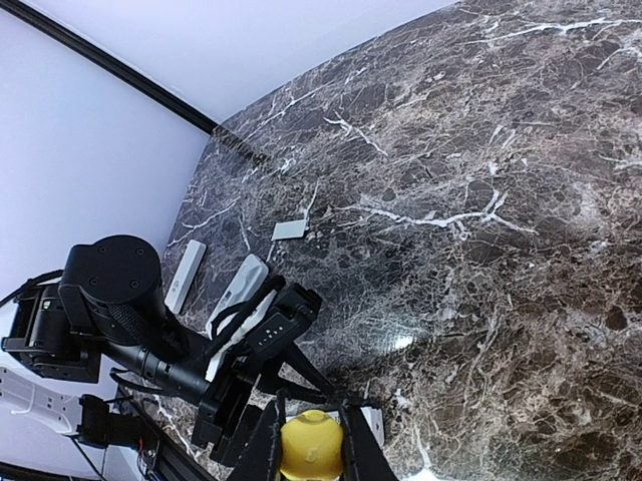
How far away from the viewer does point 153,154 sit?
2.652 ft

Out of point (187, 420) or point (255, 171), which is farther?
point (255, 171)

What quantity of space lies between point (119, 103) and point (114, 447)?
83.2 cm

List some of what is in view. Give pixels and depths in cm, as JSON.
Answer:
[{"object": "small white cover plate", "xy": [290, 229], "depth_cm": 44.4}, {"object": "handle", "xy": [311, 448], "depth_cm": 6.9}]

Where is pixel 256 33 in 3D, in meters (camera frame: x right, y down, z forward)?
(-0.110, -0.412, 0.591)

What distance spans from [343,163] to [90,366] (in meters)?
0.36

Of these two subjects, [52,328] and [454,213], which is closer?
[52,328]

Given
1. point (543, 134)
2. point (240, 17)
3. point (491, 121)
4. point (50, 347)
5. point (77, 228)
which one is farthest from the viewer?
point (77, 228)

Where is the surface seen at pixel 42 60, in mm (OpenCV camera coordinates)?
(-661, -444, 582)

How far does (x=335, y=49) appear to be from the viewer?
1.937ft

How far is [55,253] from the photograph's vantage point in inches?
24.16

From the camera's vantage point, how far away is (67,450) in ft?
1.81

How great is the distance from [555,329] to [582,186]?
11.5 centimetres

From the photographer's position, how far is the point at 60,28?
0.59 meters

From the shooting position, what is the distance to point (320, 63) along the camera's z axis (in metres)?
0.63

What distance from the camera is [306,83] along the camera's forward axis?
601 millimetres

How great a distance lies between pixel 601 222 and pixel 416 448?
22.2cm

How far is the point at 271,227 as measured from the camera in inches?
18.97
